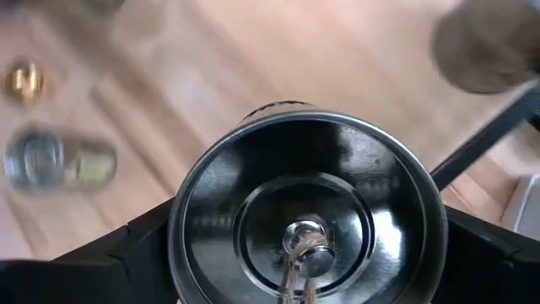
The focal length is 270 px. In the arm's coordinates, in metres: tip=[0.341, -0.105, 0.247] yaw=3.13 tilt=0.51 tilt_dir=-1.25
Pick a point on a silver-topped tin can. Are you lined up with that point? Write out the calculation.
Silver-topped tin can: at (308, 210)
Going straight down, the gripper lands at: (301, 198)
Gap right in the image ≈ 0.005 m
Gap up in the image ≈ -0.003 m
Image right, in the arm's axes = (cos(yaw), sin(yaw)) = (cos(3.13), sin(3.13)) = (-1.000, 0.012)
Image up, in the arm's axes = (-sin(yaw), cos(yaw)) = (-0.012, -1.000)
Move = gap right × image right + gap up × image up = 0.005 × (-1.000, 0.012) + (-0.003) × (-0.012, -1.000) = (-0.005, 0.003) m
Target = tip + move = (0.341, -0.105) + (-0.005, 0.003) = (0.336, -0.102) m
Distance to move = √((-0.005)² + 0.003²) = 0.006 m
Lined up (within 0.02 m)? 0.006 < 0.02, so yes
